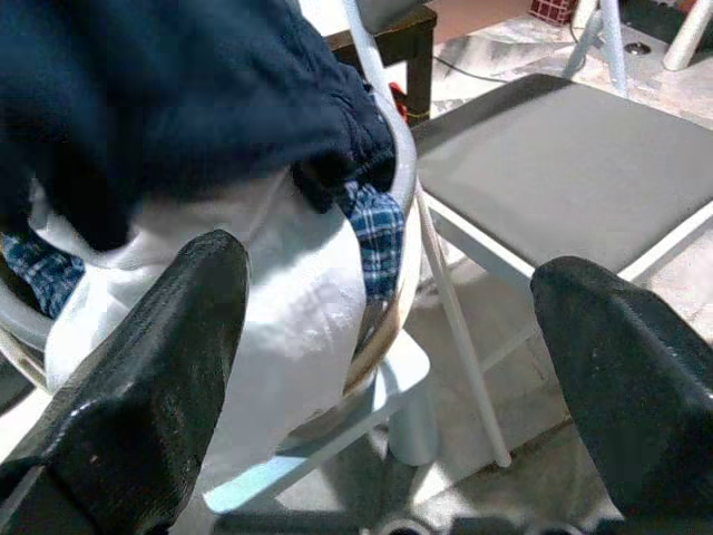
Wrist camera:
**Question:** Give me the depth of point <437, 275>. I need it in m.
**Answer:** 0.601 m from the camera.

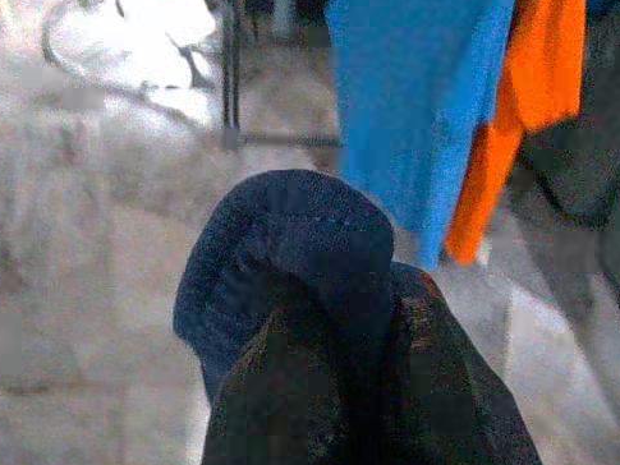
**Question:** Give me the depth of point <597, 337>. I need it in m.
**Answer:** 1.008 m from the camera.

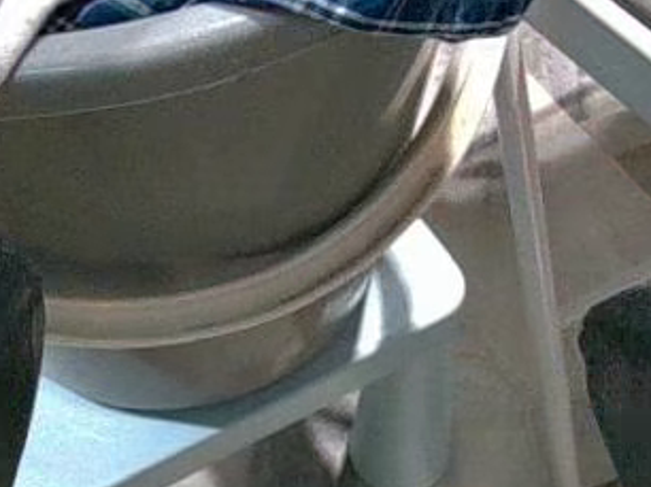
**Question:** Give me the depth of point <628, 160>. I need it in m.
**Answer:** 0.927 m from the camera.

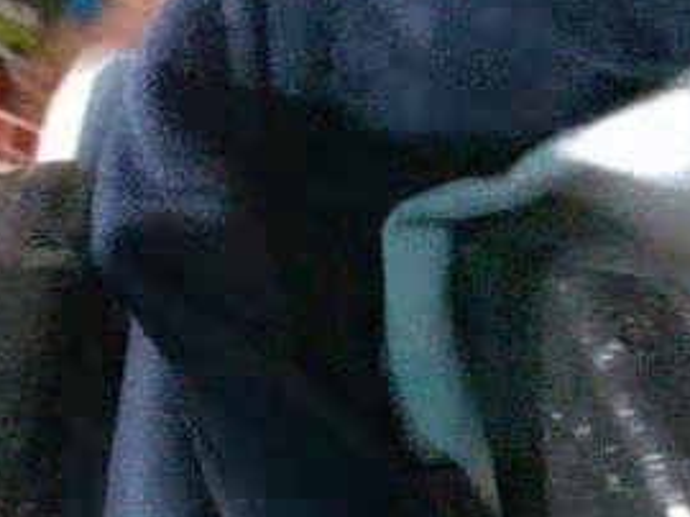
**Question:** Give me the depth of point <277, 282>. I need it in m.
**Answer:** 0.087 m from the camera.

